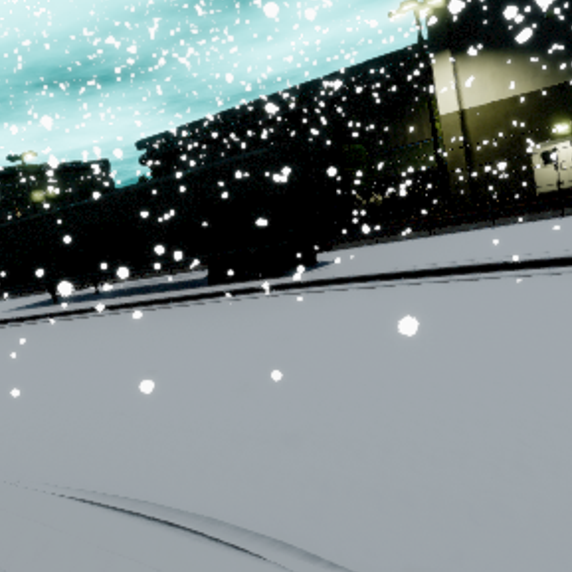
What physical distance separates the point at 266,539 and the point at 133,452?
2819 mm

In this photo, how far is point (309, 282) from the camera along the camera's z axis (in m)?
16.6

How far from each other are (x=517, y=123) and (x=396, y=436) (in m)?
31.4

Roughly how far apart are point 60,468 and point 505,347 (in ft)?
17.9

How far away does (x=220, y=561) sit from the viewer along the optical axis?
11.5ft

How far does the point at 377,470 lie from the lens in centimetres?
512

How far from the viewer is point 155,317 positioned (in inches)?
673

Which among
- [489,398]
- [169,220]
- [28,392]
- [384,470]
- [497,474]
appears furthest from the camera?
[169,220]

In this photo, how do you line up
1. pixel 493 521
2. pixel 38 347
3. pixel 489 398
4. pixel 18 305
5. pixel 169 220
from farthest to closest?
pixel 18 305, pixel 169 220, pixel 38 347, pixel 489 398, pixel 493 521

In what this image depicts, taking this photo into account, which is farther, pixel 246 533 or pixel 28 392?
pixel 28 392

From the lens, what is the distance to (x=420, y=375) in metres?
7.53

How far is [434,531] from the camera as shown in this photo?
4112 millimetres

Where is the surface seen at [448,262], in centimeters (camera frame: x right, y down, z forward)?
(349, -47, 1472)

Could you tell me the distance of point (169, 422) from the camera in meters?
7.36

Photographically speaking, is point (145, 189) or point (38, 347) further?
point (145, 189)

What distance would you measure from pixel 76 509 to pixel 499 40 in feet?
112

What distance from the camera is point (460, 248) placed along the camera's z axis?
55.8ft

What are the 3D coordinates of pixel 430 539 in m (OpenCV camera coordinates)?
(0.88, 1.60, 4.03)

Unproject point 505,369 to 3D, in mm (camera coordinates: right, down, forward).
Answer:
(2338, 939, 7241)

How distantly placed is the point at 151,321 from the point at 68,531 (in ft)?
41.0

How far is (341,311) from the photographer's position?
1266cm

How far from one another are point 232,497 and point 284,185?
13716 mm

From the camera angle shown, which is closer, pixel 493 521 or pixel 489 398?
pixel 493 521
